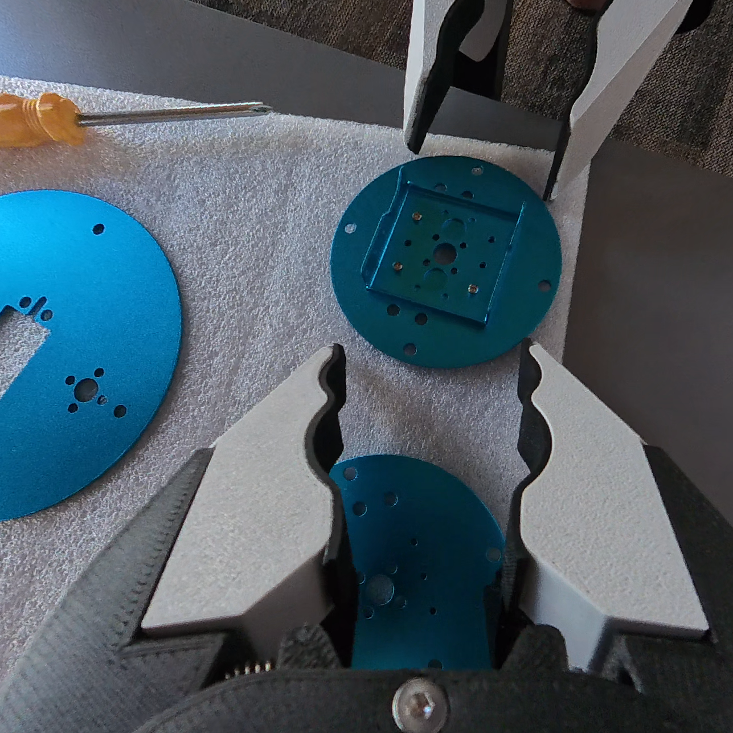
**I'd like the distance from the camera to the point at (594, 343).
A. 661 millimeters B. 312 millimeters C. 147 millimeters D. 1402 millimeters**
C

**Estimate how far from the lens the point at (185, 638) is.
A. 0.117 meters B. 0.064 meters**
B

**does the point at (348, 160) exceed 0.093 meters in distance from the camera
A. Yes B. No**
A

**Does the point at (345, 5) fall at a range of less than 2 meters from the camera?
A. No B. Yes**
B

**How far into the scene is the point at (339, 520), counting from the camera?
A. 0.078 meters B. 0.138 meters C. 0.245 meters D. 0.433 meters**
A

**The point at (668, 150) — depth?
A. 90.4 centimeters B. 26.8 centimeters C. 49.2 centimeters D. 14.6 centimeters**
A

